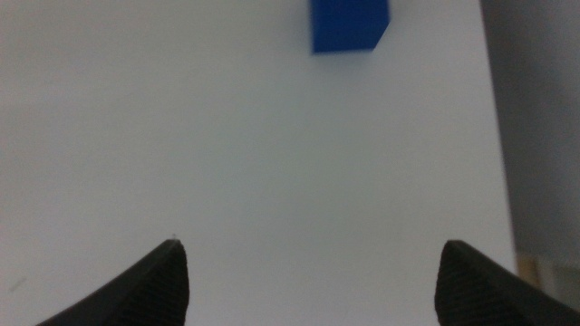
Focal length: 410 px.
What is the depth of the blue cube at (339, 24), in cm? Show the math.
Physical size ≈ 5.0 cm
Opposite edges: (312, 26), (388, 23)
Size in the image = sqrt((388 - 312)^2 + (26 - 23)^2) = 76 px
Depth = focal length * physical size / size in the image = 410 * 5.0 / 76 = 27.0 cm
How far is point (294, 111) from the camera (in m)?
0.323
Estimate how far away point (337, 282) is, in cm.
31.9
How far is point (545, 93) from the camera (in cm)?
41.9
